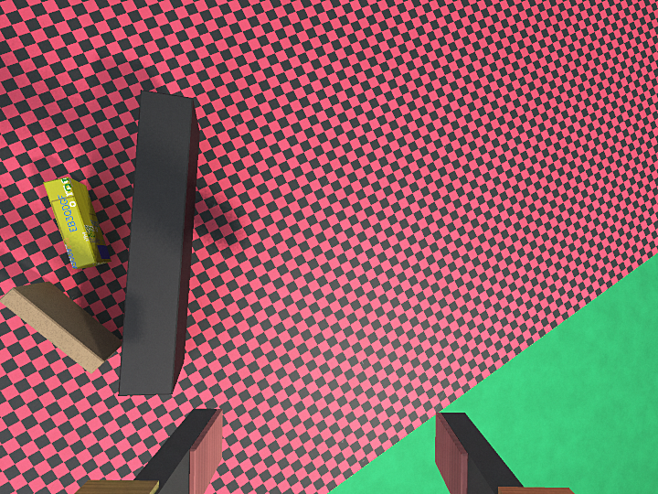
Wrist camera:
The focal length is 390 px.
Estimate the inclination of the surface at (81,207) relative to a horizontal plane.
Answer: 89 deg
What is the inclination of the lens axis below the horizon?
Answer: 75 deg
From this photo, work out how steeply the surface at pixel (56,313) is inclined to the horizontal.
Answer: 90 deg
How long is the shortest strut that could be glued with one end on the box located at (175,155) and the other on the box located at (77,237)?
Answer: 26 mm
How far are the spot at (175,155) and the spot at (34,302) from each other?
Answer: 121 mm
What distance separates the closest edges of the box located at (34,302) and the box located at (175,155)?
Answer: 13 mm
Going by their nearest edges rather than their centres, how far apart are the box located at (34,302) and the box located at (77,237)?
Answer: 25 mm
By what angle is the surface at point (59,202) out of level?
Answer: 0 deg
